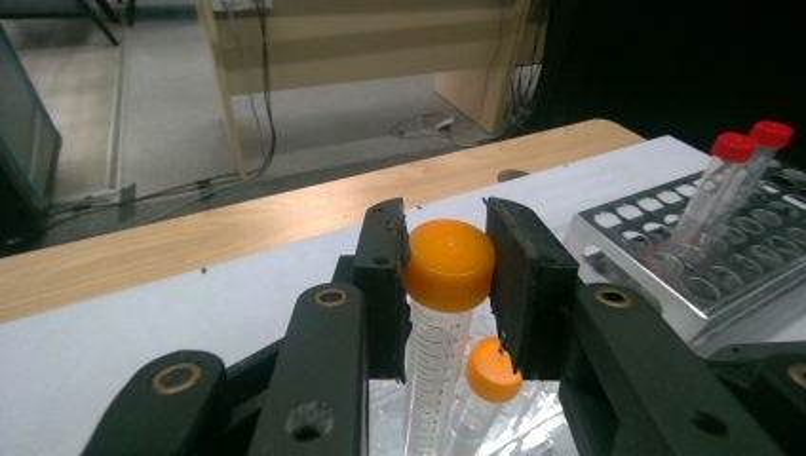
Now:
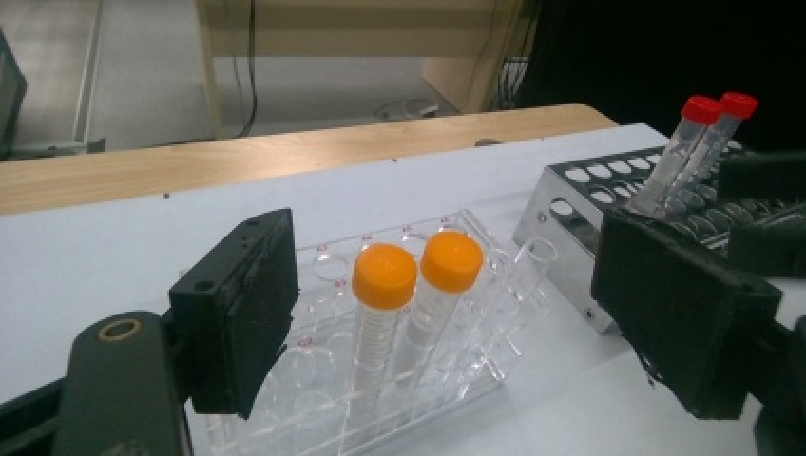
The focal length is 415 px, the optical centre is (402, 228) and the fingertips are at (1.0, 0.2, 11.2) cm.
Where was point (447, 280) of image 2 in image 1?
[489, 390]
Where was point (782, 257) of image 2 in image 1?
out of view
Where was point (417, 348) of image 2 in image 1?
[465, 442]
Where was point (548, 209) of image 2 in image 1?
[581, 256]
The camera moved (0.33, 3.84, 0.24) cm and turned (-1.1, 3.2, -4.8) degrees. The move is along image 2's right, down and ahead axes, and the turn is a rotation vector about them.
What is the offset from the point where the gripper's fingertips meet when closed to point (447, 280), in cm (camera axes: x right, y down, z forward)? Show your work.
Match in image 1: (489, 390)
Lens distortion: small
Without the rotation = (489, 390) rotated by (1.1, -3.2, 4.8) degrees = (451, 385)
Disparity in y = 385 - 280 = 105 px
Pixels from centre = 385 - 228 = 157 px
Depth = (focal length * move down - pixels from centre * move ahead) / disparity = (415 * 3.84 - 157 * 0.24) / 105 = (1593.6 - 37.68) / 105 = 1555.92 / 105 = 14.8 cm
Right of the camera = (x - centre x) * depth / focal length = (447 - 402) * 14.8 / 415 = 1.6 cm
Down from the camera = (y - centre y) * depth / focal length = (280 - 228) * 14.8 / 415 = 1.9 cm
From the fingertips = (right, down, depth) - fingertips = (1.6, 1.9, 14.8) - (1.0, 0.2, 11.2) = (0.6, 1.7, 3.6) cm
If I closed now, would that point be between the fingertips? no
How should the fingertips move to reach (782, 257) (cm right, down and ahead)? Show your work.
Match in image 1: out of view, so can't triangulate
Estimated depth ≈ 15.6 cm
Right of the camera ≈ 14.5 cm
Down from the camera ≈ 1.1 cm
From the fingertips = (right, down, depth) - fingertips = (14.5, 1.1, 15.6) - (1.0, 0.2, 11.2) = (13.5, 0.9, 4.4) cm
If I closed now, would that point be between the fingertips? no
